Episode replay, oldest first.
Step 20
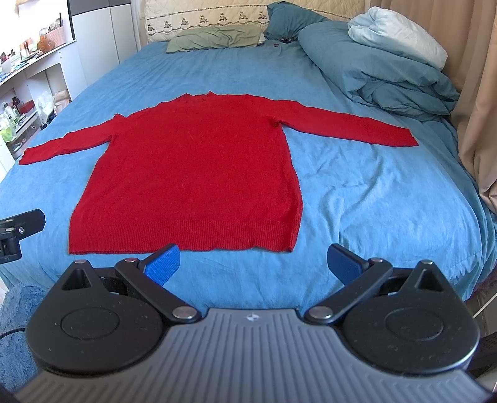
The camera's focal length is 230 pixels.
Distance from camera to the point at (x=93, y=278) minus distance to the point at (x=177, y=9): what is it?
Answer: -124.2 cm.
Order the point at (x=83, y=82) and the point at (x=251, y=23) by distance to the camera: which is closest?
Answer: The point at (x=83, y=82).
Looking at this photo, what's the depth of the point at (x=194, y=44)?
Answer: 130.0 cm.
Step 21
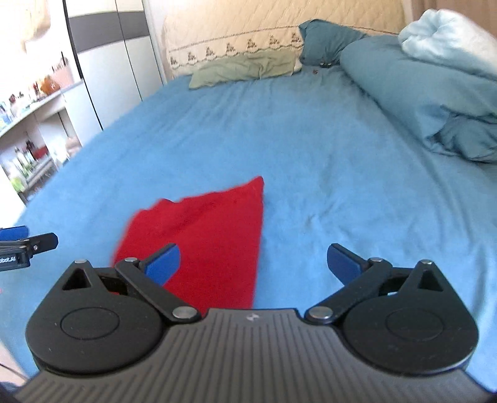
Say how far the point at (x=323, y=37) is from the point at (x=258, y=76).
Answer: 53.3 cm.
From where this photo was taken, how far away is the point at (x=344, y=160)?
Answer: 47.6 cm.
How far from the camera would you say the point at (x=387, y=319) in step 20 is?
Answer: 5.1 cm.
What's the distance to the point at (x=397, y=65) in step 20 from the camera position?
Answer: 58.7 cm.
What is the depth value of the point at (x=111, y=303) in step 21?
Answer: 5.5 cm.
